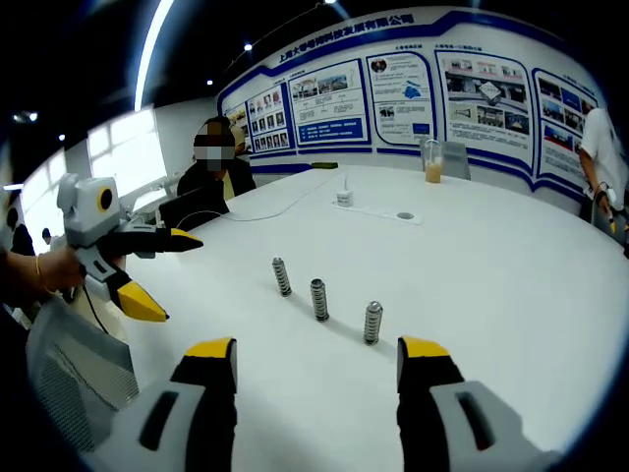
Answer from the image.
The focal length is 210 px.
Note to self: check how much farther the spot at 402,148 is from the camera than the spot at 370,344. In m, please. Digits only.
1.72
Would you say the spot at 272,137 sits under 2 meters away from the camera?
no
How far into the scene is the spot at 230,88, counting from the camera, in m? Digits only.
3.09
